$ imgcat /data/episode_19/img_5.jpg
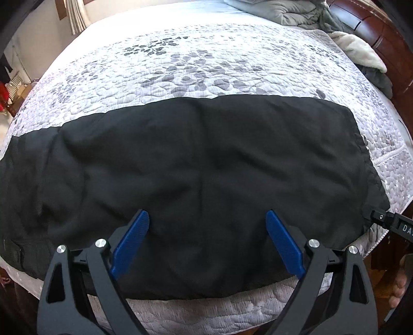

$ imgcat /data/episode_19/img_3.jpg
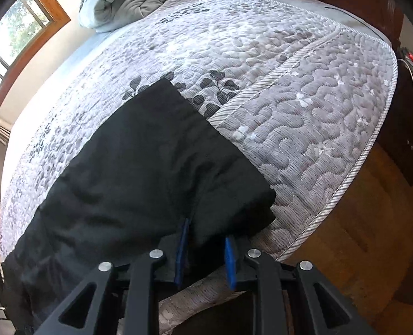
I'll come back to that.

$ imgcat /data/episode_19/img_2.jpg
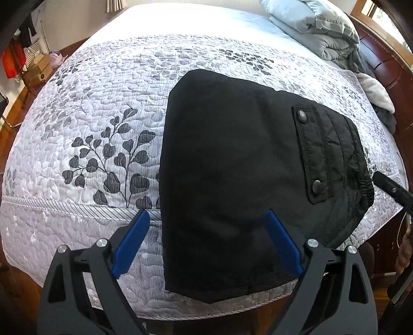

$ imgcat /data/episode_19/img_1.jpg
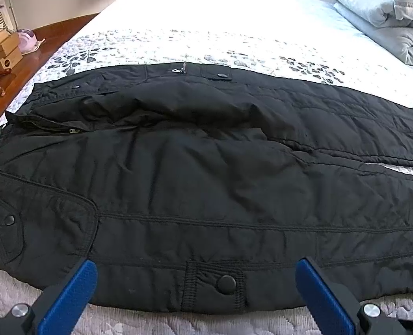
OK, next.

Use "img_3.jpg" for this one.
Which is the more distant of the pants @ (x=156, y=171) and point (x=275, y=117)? My answer is point (x=275, y=117).
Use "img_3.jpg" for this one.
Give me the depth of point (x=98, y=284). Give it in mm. It's roughly 47 mm from the lens.
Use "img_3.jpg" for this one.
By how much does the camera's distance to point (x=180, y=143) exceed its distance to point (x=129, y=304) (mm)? 102 mm farther.
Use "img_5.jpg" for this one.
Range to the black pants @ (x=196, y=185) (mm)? 128 mm from the camera.
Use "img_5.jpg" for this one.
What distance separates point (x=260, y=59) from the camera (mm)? That's 272 mm.
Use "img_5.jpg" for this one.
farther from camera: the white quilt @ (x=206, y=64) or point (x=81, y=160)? Probably the white quilt @ (x=206, y=64).
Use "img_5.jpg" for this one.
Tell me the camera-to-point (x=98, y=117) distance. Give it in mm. I'd estimate 158 mm.
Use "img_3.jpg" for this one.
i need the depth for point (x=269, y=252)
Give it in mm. About 118 mm.
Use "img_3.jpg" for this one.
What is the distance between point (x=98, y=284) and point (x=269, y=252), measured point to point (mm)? It comes to 120 mm.
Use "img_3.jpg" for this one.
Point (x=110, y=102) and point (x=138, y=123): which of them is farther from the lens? Point (x=110, y=102) is deeper.
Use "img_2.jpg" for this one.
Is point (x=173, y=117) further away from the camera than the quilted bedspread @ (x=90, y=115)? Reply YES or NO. NO
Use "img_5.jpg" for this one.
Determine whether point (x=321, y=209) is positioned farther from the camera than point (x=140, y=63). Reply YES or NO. NO
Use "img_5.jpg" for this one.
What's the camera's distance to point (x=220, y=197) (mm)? 126 mm.
